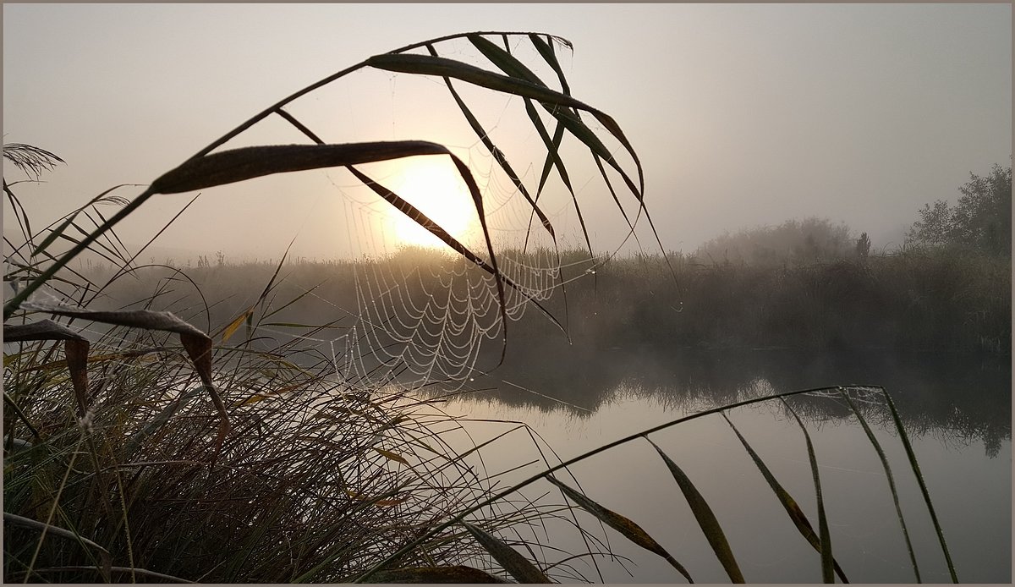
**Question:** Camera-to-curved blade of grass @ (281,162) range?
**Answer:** Roughly 64.5 centimeters.

